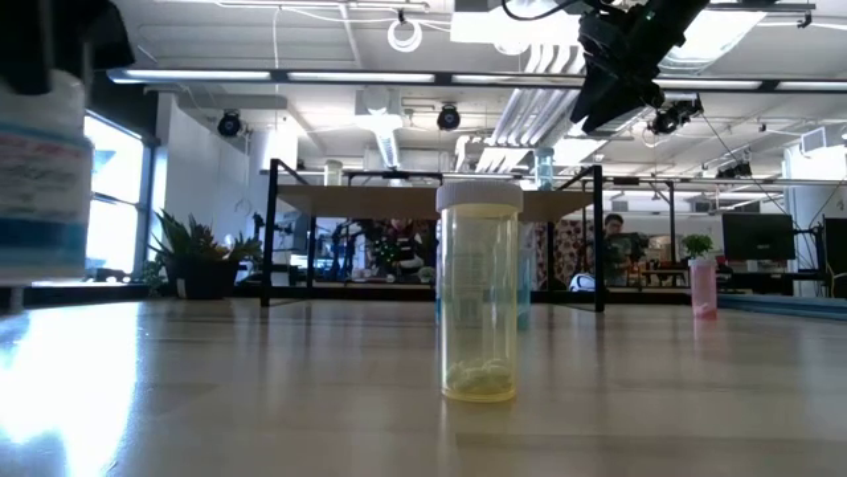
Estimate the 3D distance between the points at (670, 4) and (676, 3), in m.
0.006
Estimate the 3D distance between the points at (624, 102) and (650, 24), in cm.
9.1
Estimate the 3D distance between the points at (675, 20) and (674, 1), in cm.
2.1
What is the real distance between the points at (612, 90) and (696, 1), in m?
0.122
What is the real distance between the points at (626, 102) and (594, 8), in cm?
12.0
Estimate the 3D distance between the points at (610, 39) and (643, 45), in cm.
7.4
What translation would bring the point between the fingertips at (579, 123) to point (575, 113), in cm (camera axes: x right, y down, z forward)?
-1.1, -0.9, -1.8
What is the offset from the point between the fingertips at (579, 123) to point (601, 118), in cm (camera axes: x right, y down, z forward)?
2.9, -0.7, -0.1
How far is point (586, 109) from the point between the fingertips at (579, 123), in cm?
3.2
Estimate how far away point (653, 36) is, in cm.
49.4
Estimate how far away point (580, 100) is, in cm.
53.8
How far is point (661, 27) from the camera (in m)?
0.489
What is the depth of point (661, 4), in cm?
48.8
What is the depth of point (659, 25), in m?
0.490
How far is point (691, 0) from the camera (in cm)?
47.7
